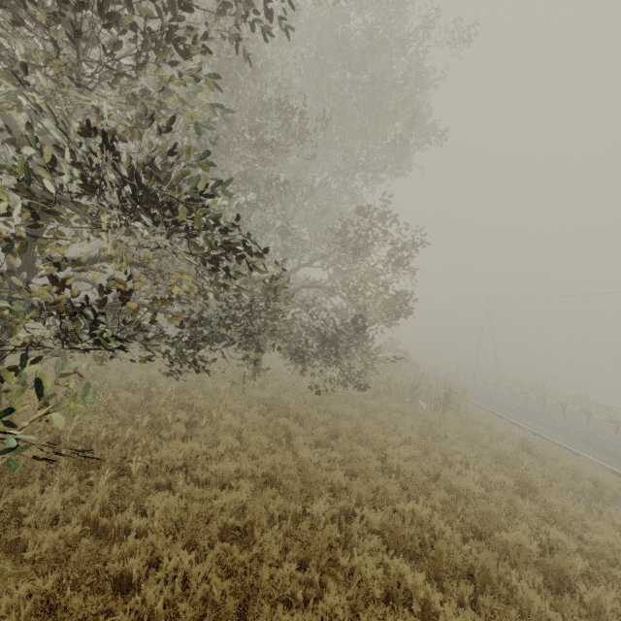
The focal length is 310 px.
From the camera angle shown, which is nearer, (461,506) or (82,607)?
(82,607)

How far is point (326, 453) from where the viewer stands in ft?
27.2

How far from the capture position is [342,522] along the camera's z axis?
18.6ft

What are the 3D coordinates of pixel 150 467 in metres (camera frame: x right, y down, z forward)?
(-3.25, 3.19, 6.32)

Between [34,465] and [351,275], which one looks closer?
[34,465]

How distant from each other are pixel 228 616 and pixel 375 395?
14511 mm

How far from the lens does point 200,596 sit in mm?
3451

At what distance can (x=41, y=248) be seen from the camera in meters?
3.15

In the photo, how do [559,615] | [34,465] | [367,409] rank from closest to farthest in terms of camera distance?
[559,615] < [34,465] < [367,409]

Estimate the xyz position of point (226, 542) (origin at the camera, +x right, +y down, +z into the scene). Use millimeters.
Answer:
(-1357, 3757, 5020)

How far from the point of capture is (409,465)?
768 cm

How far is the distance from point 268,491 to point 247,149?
851cm

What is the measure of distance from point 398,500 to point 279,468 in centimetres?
267

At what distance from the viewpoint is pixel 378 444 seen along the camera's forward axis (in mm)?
9062

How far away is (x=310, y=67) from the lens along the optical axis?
13.4 meters

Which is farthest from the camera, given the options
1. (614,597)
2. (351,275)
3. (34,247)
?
(351,275)

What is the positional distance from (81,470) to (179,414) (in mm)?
2903

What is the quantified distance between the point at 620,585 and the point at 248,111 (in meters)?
13.0

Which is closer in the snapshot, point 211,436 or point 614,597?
point 614,597

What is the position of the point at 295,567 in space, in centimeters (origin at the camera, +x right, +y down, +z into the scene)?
(-20, 343, 414)

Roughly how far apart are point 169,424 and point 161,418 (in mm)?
315

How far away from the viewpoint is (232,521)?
5082 mm
